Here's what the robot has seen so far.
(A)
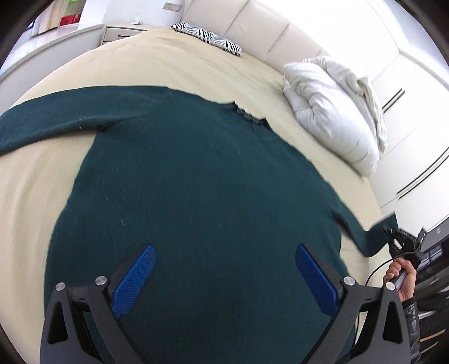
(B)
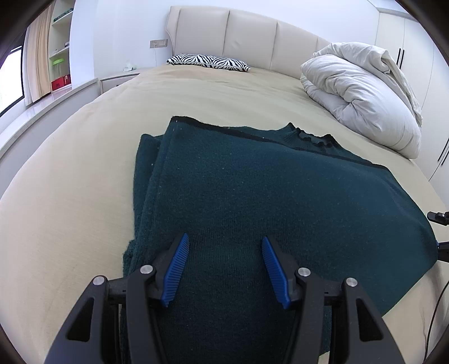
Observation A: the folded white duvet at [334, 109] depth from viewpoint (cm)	48.2
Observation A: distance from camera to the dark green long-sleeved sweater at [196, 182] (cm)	20.0
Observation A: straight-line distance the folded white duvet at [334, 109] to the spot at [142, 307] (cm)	72.3
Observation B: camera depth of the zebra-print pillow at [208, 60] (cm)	90.2
